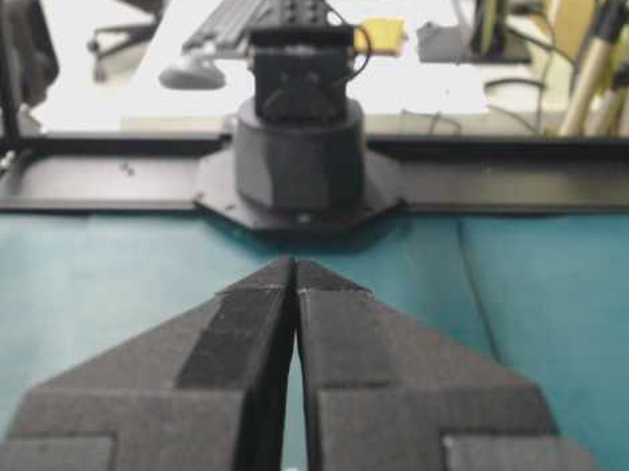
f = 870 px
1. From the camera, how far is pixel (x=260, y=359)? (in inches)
4.2 in.
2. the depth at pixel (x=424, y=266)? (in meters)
0.767 m.
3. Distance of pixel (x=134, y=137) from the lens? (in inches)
39.5 in.
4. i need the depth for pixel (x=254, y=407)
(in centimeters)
10.2 cm.
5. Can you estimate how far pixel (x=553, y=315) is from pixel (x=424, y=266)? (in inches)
4.8 in.
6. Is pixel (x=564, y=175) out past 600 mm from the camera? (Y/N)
Y.
